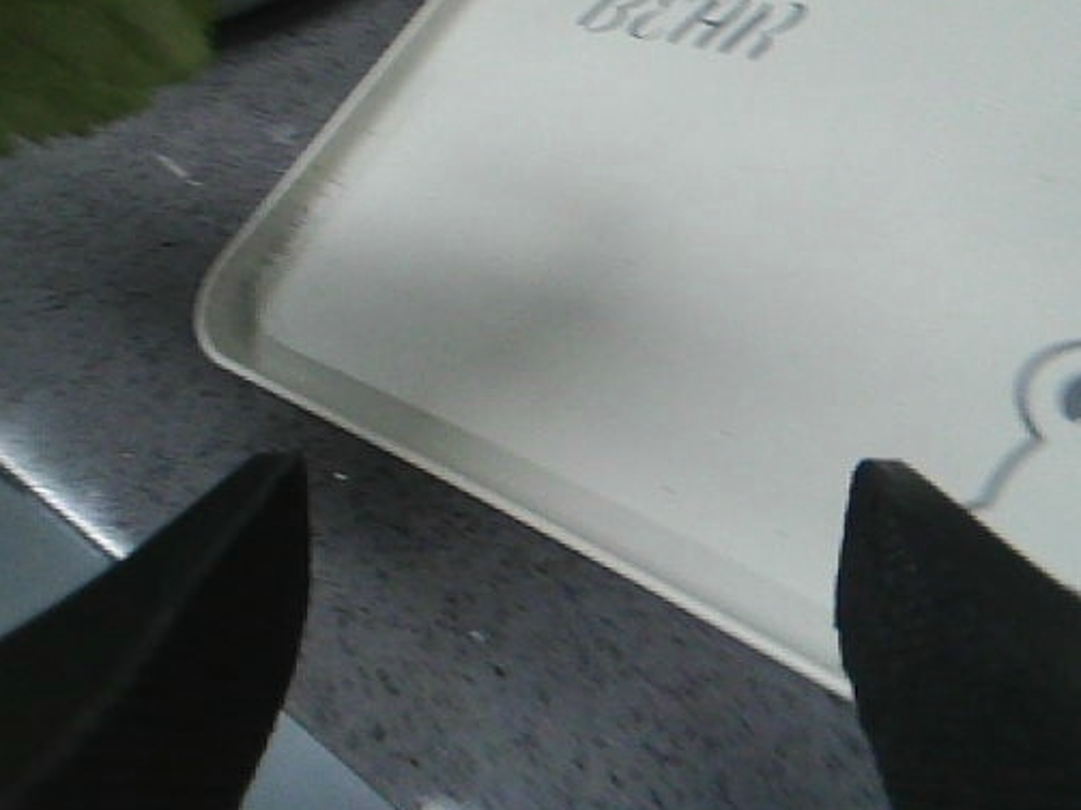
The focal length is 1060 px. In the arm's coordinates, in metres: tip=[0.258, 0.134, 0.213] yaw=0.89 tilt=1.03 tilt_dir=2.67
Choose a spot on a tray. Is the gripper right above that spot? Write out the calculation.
Tray: at (746, 183)
Spot straight below the gripper: (798, 792)
Offset right in the image: about 0.005 m, ignoring height (the point only appears left of the landing spot because of the viewpoint)
Offset up in the image: about 0.174 m
Image right, in the arm's axes = (cos(yaw), sin(yaw)) = (cos(0.89), sin(0.89)) = (0.629, 0.777)
Image up, in the arm's axes = (-sin(yaw), cos(yaw)) = (-0.777, 0.629)
Move = offset right * image right + offset up * image up = 0.005 * (0.629, 0.777) + 0.174 * (-0.777, 0.629) = (-0.132, 0.113) m
Target = tip + move = (0.258, 0.134) + (-0.132, 0.113) = (0.126, 0.247) m
Length of the move = sqrt((-0.132)^2 + 0.113^2) = 0.174 m
Lined up (within 0.02 m)? 0.174 >= 0.02, so no
